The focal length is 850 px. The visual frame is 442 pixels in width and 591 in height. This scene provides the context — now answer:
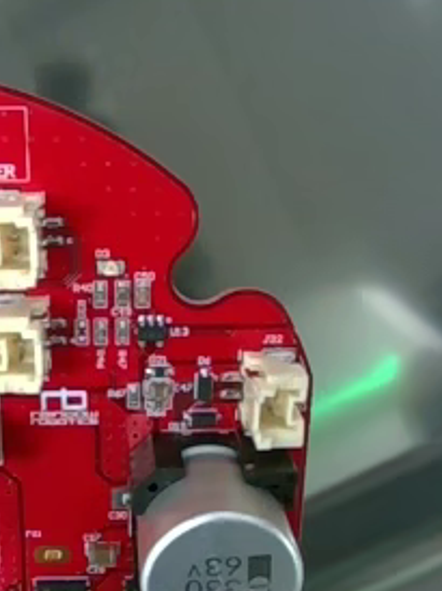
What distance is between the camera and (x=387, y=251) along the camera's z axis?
17.0 cm

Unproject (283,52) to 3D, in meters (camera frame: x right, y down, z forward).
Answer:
(0.011, -0.044, 0.160)

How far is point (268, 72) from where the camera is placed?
0.525 ft

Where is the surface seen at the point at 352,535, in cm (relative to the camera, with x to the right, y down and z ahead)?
(2.7, 5.0, 18.0)

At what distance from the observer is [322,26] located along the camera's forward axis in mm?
160

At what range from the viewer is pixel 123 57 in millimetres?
155

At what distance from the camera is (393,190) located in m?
0.17

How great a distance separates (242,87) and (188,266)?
0.03 m

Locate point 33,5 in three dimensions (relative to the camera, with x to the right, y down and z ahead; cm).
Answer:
(-3.3, -5.1, 15.0)

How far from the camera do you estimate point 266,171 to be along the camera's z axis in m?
0.16

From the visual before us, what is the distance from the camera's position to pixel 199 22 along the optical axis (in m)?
0.16

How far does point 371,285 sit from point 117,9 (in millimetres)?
71

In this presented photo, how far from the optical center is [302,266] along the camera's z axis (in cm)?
16.8

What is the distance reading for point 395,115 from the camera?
166 mm
